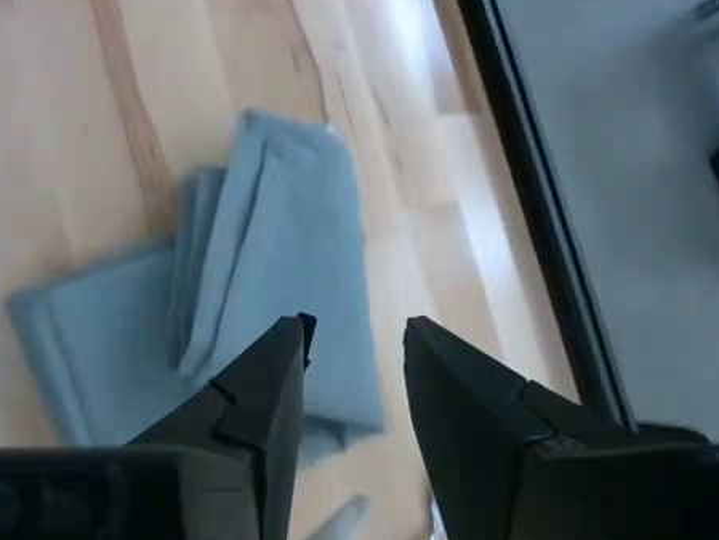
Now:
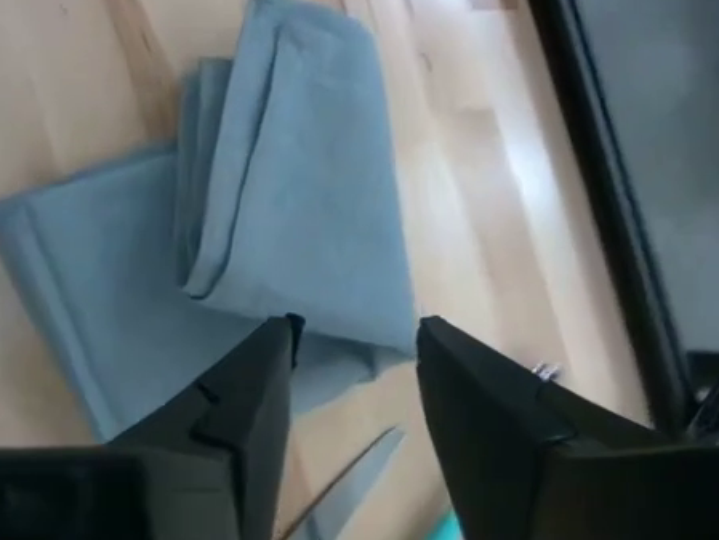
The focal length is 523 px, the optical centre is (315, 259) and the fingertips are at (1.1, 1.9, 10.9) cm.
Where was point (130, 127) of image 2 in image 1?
[135, 224]
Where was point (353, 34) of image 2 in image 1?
[329, 148]
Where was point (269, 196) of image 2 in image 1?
[253, 287]
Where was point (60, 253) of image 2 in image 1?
[69, 337]
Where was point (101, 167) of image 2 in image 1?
[109, 262]
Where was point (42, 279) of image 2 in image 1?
[53, 360]
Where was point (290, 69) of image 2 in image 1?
[275, 177]
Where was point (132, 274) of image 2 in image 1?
[130, 355]
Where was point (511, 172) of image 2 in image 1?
[474, 259]
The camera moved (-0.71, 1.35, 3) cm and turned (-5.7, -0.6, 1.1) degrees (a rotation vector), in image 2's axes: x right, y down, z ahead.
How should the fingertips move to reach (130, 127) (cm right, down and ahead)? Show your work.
In image 1: (135, 224)
Lens distortion: small
Without the rotation = (135, 224) rotated by (5.7, 0.6, -1.1) degrees = (138, 175)
Shift in y = 175 - 127 = 48 px
Pixels from centre = 175 - 259 = -84 px
Depth = (focal length * move down - pixels from centre * move ahead) / shift = (523 * 1.35 - (-84) * 3) / 48 = (706.05 - (-252)) / 48 = 958.05 / 48 = 20.0 cm
Right of the camera = (x - centre x) * depth / focal length = (130 - 315) * 20.0 / 523 = -7.1 cm
Down from the camera = (y - centre y) * depth / focal length = (127 - 259) * 20.0 / 523 = -5.0 cm
From the fingertips = (right, down, depth) - fingertips = (-7.1, -5.0, 20.0) - (1.1, 1.9, 10.9) = (-8.2, -6.9, 9.1) cm
Between the fingers? no
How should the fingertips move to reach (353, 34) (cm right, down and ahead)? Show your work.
In image 1: (329, 148)
Lens distortion: small
Without the rotation = (329, 148) rotated by (5.7, 0.6, -1.1) degrees = (332, 92)
Shift in y = 92 - 34 = 58 px
Pixels from centre = 92 - 259 = -167 px
Depth = (focal length * move down - pixels from centre * move ahead) / shift = (523 * 1.35 - (-167) * 3) / 58 = (706.05 - (-501)) / 58 = 1207.05 / 58 = 20.8 cm
Right of the camera = (x - centre x) * depth / focal length = (353 - 315) * 20.8 / 523 = 1.5 cm
Down from the camera = (y - centre y) * depth / focal length = (34 - 259) * 20.8 / 523 = -8.9 cm
From the fingertips = (right, down, depth) - fingertips = (1.5, -8.9, 20.8) - (1.1, 1.9, 10.9) = (0.4, -10.8, 9.9) cm
Between the fingers? no
